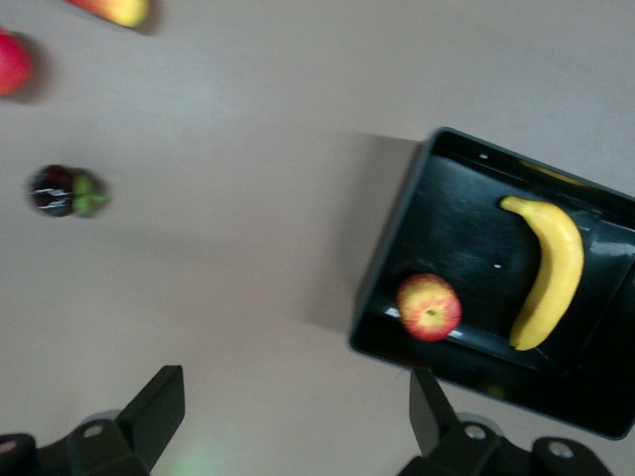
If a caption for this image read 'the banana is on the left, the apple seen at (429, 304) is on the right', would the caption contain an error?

Yes

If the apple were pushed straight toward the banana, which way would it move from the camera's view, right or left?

Right

